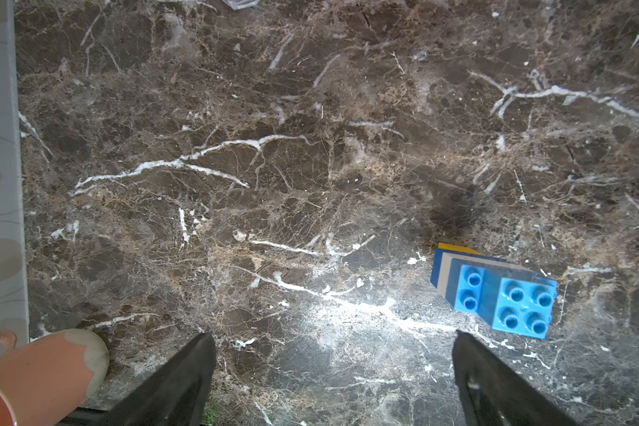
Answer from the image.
Q: left/right distance from the fingertips to the peach-coloured cup at column 50, row 369
Tell me briefly.
A: 30.1 centimeters left.
Q: Along the line the hand is pointing, how far ahead of the fingertips does the peach-coloured cup at column 50, row 369 lie? Tell me briefly.
A: Around 9.4 centimeters to go.
Q: In camera terms, does the TCP go up or down to point at the peach-coloured cup at column 50, row 369? Tell me briefly.
A: Down, as the camera sees it.
